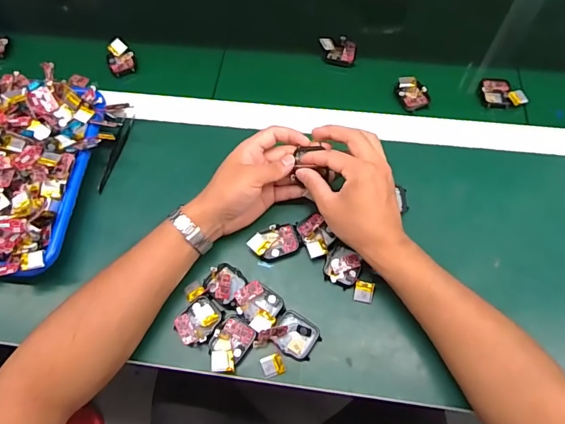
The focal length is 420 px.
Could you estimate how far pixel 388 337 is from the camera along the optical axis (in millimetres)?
423

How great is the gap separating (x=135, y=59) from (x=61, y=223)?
26.5cm

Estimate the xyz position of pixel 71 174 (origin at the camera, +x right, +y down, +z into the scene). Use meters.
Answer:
(-0.240, -0.043, 0.473)

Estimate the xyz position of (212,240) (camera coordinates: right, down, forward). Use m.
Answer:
(-0.075, 0.030, 0.444)

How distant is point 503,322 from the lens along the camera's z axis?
36.2cm

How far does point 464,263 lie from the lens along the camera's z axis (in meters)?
0.467

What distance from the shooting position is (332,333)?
42.6 centimetres

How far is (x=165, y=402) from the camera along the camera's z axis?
0.623 metres

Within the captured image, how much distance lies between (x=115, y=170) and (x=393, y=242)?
34.5cm

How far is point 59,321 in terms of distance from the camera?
1.254 feet

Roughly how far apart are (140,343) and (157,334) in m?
0.018

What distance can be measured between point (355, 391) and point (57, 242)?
0.349 meters

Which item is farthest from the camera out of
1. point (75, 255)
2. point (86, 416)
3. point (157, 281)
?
point (86, 416)

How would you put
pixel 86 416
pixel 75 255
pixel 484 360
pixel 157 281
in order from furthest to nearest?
pixel 86 416
pixel 75 255
pixel 157 281
pixel 484 360

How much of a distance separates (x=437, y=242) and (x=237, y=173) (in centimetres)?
24.3

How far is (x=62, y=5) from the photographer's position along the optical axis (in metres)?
1.204

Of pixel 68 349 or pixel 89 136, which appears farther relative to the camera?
pixel 89 136

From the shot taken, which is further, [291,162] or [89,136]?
[89,136]

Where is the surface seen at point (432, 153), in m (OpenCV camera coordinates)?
(0.182, -0.071, 0.504)

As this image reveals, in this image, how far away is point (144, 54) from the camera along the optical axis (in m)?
0.590

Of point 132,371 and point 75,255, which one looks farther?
point 132,371

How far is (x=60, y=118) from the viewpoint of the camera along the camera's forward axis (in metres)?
0.497

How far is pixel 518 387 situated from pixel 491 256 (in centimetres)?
16.7
